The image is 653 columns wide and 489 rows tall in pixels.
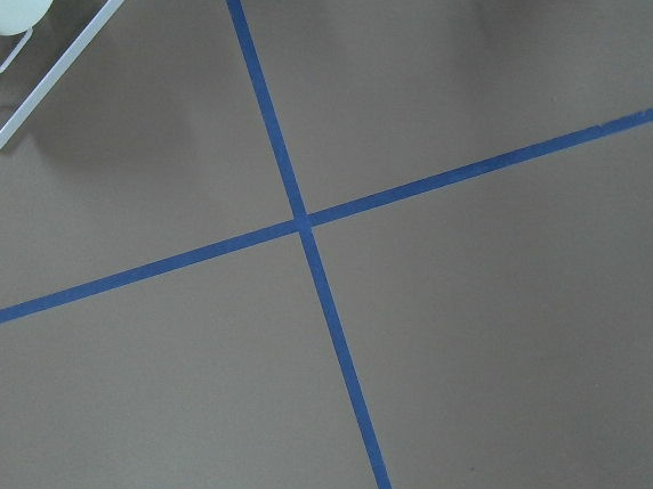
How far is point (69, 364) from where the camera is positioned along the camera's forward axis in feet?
1.32

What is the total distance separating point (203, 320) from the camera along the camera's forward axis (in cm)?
40.1

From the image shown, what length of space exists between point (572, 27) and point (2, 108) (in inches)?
16.84

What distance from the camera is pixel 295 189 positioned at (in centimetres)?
39.7

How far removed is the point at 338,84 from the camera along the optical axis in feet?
1.29

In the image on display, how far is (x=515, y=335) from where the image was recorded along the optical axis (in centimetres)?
40.2

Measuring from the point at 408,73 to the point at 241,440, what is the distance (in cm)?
30.4

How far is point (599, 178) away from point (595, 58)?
0.09 metres

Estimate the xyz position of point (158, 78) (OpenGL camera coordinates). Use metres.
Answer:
(-0.125, 0.124, -0.393)

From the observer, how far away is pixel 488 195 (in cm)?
39.8

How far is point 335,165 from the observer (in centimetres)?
39.6

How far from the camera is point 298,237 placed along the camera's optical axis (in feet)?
1.31

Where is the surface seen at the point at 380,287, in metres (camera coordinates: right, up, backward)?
(0.041, -0.033, -0.401)

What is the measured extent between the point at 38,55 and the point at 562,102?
39.1 centimetres

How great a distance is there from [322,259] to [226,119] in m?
0.13

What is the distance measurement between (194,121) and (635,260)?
13.61 inches

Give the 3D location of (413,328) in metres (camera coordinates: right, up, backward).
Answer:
(0.066, -0.064, -0.402)

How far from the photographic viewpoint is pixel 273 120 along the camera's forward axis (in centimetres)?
39.5
